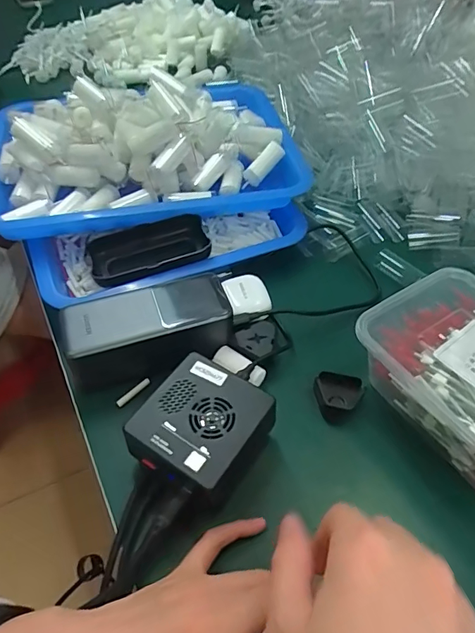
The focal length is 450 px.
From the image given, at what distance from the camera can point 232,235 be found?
1.521 feet

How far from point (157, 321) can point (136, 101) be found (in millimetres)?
257

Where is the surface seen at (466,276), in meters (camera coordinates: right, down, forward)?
(0.180, -0.031, 0.352)

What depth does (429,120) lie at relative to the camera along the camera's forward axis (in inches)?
20.03

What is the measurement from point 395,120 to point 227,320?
343 millimetres

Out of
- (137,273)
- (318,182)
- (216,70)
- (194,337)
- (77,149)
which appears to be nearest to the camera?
(194,337)

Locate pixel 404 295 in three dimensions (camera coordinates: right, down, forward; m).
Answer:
(0.129, -0.016, 0.346)

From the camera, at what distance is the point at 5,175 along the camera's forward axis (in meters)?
0.457

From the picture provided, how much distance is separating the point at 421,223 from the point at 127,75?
0.557 m

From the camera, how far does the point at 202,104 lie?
19.65 inches

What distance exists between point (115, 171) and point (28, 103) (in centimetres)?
17.9

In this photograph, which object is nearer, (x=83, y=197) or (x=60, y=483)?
(x=83, y=197)

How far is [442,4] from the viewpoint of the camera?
0.779 m

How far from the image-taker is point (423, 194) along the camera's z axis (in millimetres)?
481

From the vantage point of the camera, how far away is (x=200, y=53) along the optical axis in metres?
0.777

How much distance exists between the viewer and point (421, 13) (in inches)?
32.00

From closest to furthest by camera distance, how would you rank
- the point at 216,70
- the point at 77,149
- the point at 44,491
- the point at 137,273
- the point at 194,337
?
1. the point at 194,337
2. the point at 137,273
3. the point at 77,149
4. the point at 216,70
5. the point at 44,491

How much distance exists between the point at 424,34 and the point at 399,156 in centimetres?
44.2

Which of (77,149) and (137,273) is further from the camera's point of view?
(77,149)

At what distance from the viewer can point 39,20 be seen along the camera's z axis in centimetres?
92.0

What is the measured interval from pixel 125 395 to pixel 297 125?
400 millimetres

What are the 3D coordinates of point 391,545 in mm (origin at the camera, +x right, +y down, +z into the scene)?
(58, 86, 168)
